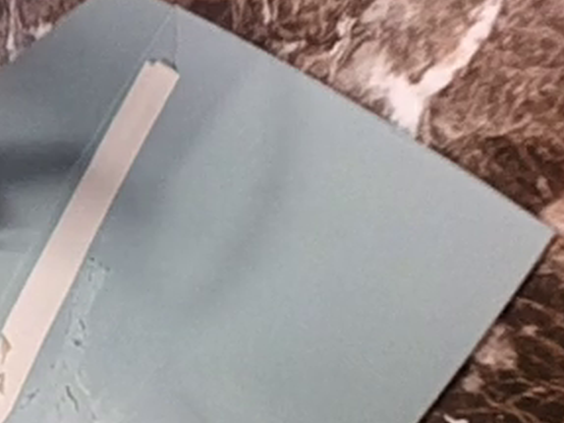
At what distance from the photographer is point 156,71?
0.545ft

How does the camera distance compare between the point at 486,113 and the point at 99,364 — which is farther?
the point at 99,364

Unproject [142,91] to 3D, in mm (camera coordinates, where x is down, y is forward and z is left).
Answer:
(-31, 166, 35)

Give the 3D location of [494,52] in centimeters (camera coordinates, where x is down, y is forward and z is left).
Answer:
(-3.1, 12.6, -4.2)

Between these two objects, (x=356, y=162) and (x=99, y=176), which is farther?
(x=99, y=176)

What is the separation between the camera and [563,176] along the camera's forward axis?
0.114 m

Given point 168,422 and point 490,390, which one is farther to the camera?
point 168,422

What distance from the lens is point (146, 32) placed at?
171mm

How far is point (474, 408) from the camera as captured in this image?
4.42 inches

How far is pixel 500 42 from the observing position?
12.5 cm

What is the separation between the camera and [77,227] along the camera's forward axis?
16.6cm

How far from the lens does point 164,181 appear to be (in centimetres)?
15.6

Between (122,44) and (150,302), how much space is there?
0.071 m

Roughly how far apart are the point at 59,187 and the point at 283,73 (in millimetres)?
69

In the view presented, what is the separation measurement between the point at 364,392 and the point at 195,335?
0.132 ft

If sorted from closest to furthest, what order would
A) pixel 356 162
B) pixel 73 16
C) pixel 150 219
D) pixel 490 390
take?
pixel 490 390 → pixel 356 162 → pixel 150 219 → pixel 73 16

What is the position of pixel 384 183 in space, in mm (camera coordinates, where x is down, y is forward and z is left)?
(-5, 130, -20)

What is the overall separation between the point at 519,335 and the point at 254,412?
0.054 metres

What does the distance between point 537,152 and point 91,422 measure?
0.115 m

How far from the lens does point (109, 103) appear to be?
6.72 inches

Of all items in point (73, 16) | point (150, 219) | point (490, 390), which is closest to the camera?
point (490, 390)

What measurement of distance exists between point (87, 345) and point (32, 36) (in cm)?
10.3

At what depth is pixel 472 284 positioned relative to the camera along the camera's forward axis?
117 millimetres
